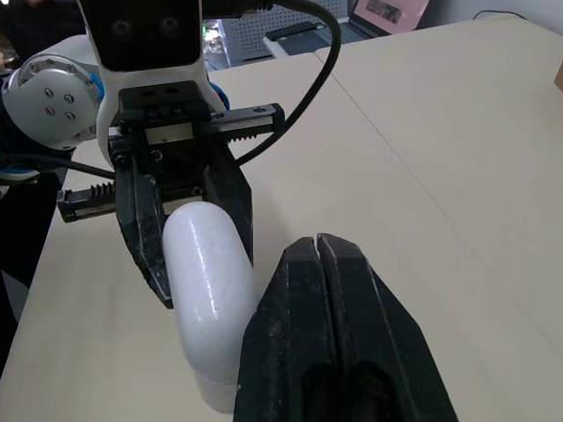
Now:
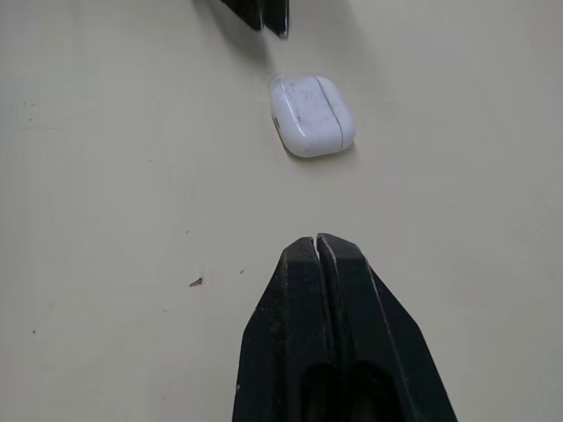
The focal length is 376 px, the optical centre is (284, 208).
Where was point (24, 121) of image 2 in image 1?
out of view
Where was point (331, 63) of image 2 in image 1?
hidden
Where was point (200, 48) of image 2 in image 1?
hidden
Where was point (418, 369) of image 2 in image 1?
on the gripper
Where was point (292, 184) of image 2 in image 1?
out of view
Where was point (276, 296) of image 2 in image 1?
on the gripper
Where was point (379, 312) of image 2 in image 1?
on the gripper
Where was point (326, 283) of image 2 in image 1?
on the gripper
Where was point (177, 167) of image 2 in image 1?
out of view
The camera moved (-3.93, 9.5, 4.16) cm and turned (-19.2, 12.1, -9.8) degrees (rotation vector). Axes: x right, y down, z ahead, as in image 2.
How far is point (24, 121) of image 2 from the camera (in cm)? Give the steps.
Match in image 1: out of view, so can't triangulate
Depth ≈ 18.9 cm
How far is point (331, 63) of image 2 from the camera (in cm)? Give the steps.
Match in image 1: hidden, so can't triangulate
Depth ≈ 25.5 cm
